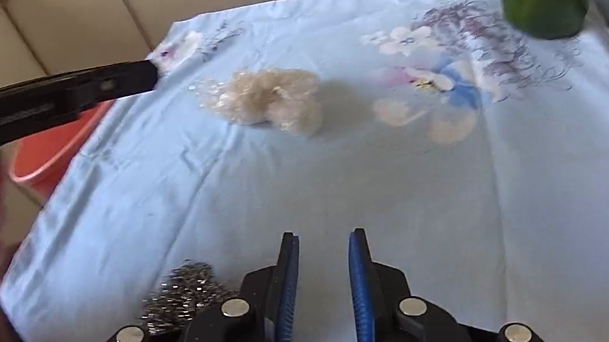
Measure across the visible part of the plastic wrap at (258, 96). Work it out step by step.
Real size: about 3.9 cm
Edge pixels: (258, 70), (258, 123)
Apparent size = 123 - 70 = 53 px
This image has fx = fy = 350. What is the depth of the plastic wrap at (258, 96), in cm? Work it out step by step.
Depth = focal length * real size / apparent size = 350 * 3.9 / 53 = 25.8 cm
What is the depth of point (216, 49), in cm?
36.8
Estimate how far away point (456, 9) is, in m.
0.302
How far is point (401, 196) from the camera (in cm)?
19.7
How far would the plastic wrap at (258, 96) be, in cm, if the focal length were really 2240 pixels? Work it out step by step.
Depth = focal length * real size / apparent size = 2240 * 3.9 / 53 = 164.8 cm
